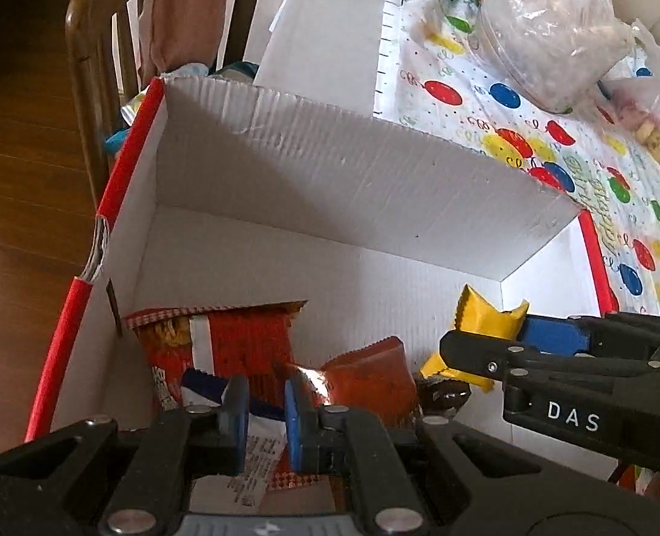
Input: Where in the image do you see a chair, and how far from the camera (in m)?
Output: 101,31, 0.411 m
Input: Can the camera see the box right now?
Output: yes
